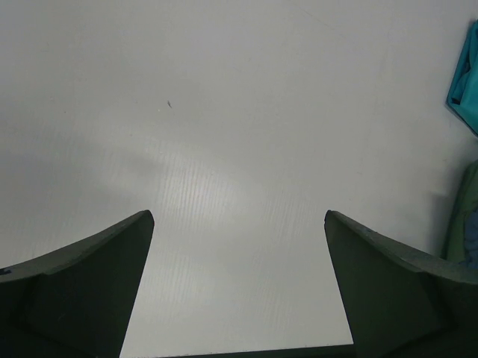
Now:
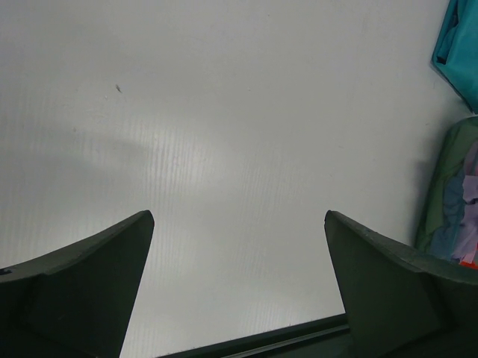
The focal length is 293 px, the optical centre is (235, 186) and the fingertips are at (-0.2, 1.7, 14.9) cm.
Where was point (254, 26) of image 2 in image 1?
[285, 62]
